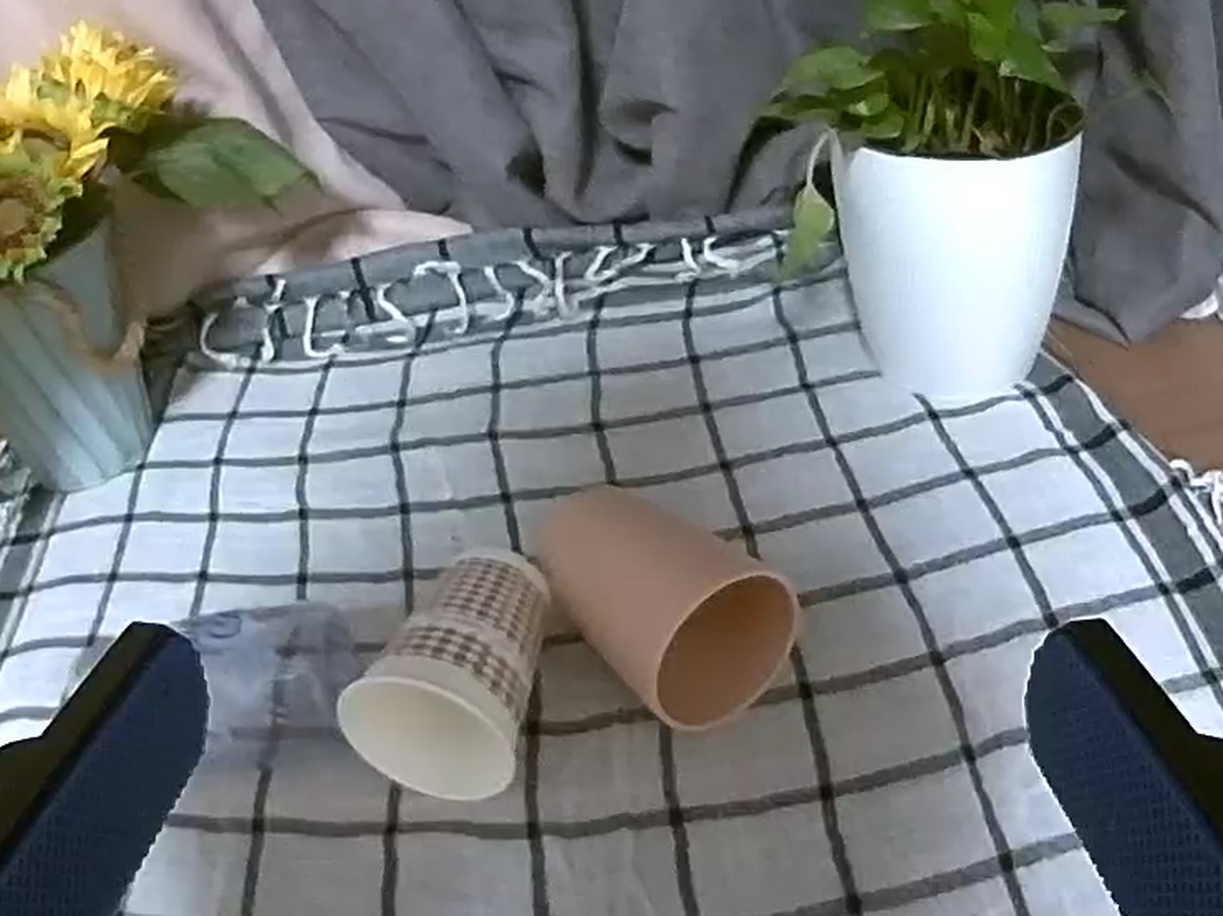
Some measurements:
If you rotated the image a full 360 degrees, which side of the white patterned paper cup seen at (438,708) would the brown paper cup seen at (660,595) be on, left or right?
right
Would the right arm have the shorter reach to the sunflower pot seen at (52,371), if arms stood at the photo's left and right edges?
no
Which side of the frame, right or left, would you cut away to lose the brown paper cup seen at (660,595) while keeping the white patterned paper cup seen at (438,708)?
right
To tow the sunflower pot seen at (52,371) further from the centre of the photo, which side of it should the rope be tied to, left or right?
left
